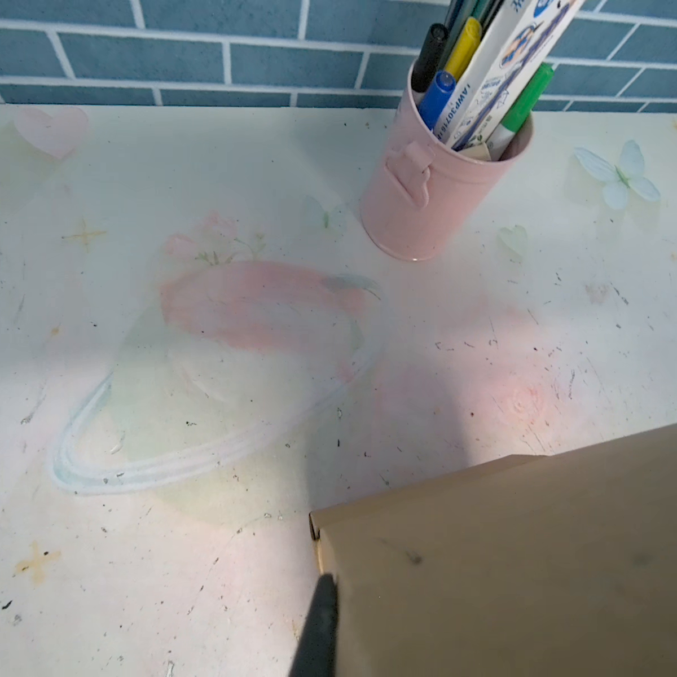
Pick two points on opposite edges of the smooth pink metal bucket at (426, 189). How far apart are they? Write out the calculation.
Physical size ≈ 8.2 cm
Edges: (383, 155), (485, 195)
Size in the image = √((485 - 383)² + (195 - 155)²) = 110 px
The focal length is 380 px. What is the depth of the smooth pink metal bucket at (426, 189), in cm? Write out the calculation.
Distance = focal length × physical size / size in the image = 380 × 8.2 / 110 = 28.3 cm
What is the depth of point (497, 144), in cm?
28.4
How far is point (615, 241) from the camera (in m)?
0.428
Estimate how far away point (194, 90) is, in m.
0.353
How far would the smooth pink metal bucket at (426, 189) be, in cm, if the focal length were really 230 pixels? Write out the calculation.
Distance = focal length × physical size / size in the image = 230 × 8.2 / 110 = 17.1 cm
